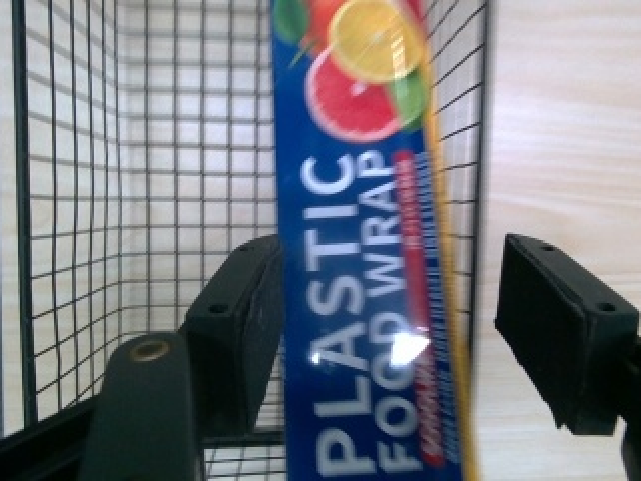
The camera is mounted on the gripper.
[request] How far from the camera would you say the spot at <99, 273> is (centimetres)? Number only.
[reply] 21.4
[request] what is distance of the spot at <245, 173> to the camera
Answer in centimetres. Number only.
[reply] 21.7
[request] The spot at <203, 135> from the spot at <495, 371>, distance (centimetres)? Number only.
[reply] 19.6
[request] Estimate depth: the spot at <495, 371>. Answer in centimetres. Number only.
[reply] 23.1
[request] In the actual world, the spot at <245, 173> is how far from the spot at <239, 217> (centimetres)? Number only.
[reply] 2.2
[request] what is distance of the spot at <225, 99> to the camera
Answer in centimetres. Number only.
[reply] 21.3
